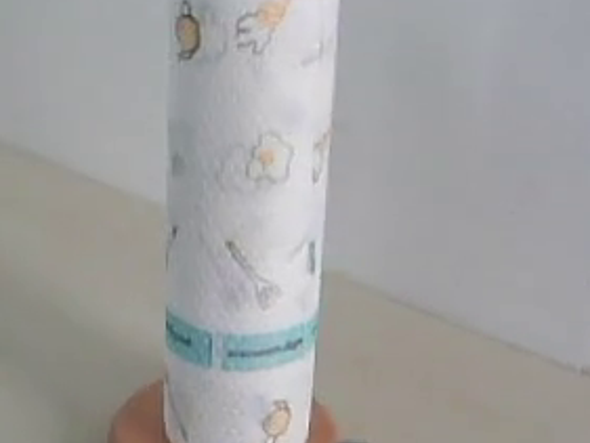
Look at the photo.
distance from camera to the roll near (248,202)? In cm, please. 48 centimetres
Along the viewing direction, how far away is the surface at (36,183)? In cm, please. 94 centimetres
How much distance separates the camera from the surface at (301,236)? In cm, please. 50 centimetres
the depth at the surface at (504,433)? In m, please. 0.63 metres
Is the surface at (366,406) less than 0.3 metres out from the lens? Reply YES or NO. NO
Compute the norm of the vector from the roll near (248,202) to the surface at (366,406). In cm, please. 22 centimetres
